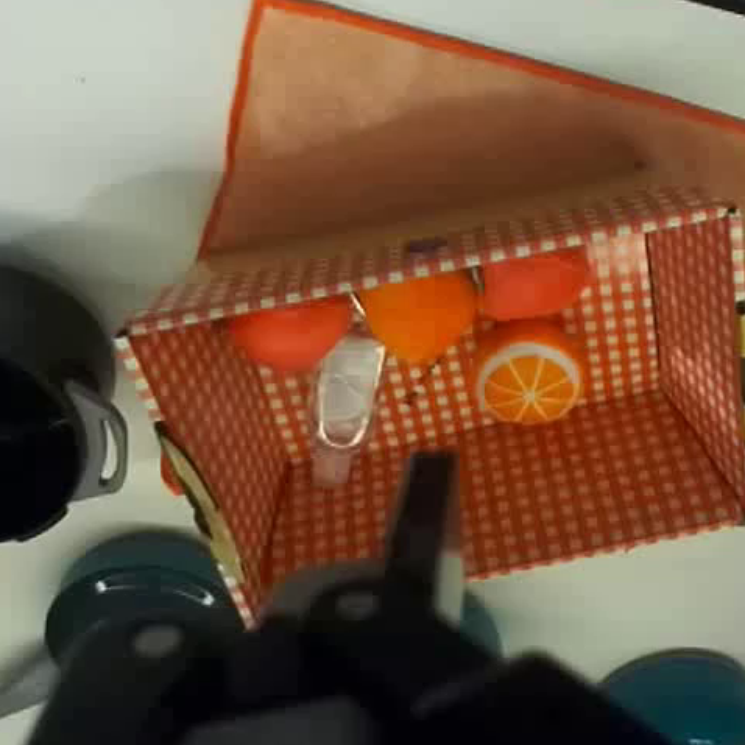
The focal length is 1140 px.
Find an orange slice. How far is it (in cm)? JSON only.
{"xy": [530, 379], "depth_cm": 56.5}
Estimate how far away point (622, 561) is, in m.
0.71
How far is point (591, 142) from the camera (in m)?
0.55
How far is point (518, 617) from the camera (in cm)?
72.1
